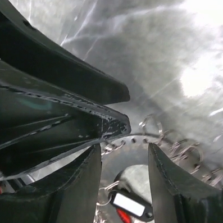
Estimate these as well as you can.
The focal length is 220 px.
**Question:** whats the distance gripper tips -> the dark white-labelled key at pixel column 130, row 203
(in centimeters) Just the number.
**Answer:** 8.7

